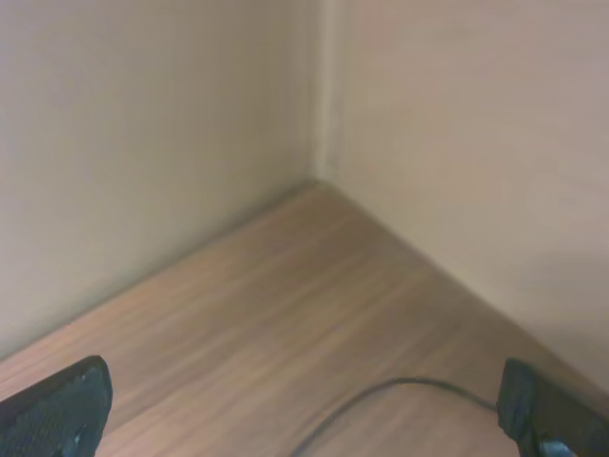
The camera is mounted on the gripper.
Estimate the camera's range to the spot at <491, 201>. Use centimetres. 36.1
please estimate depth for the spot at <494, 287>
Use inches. 16.2
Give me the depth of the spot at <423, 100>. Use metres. 0.358
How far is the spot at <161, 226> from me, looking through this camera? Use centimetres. 44.4
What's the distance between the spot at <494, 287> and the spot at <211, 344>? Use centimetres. 28.8
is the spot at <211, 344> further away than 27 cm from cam Yes
